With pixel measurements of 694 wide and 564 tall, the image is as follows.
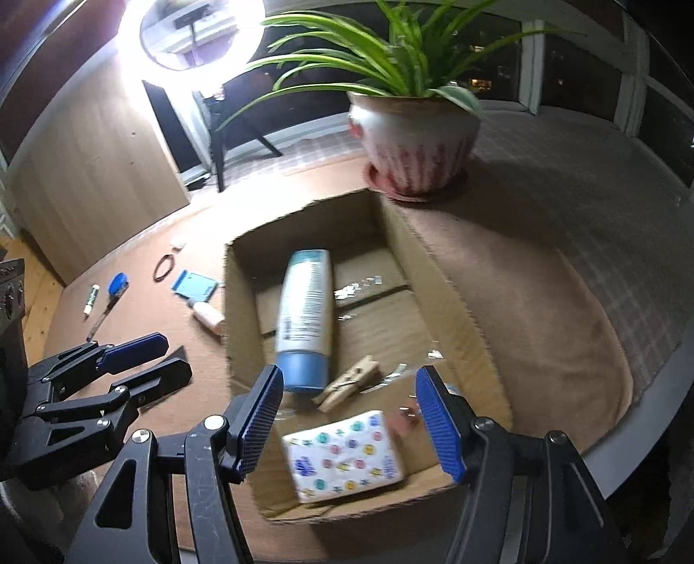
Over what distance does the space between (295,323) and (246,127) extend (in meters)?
0.443

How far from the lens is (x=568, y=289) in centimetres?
22.5

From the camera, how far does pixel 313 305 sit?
0.758 feet

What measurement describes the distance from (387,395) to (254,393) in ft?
0.450

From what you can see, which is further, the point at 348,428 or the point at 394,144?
the point at 394,144

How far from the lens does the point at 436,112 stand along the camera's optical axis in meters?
0.206

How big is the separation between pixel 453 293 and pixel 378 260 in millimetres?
112

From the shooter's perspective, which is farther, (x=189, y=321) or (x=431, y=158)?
(x=189, y=321)

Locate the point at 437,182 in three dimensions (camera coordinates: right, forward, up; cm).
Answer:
(11.2, 29.8, 14.7)

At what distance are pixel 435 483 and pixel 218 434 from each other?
130 mm

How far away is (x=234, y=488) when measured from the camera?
0.182 m

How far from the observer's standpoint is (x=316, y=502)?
0.149 metres

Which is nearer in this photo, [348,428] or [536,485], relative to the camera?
[536,485]

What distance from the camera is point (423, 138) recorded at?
230 mm

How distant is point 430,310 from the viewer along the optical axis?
223 mm

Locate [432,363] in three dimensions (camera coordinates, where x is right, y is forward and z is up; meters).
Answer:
(0.070, 0.210, -0.052)

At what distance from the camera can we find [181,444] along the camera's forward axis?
0.213 ft

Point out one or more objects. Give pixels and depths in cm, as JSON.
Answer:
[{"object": "clothespin", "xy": [351, 382], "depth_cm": 20.4}, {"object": "tissue pack", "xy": [347, 456], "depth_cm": 15.8}, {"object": "toy", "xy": [401, 421], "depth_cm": 19.0}]
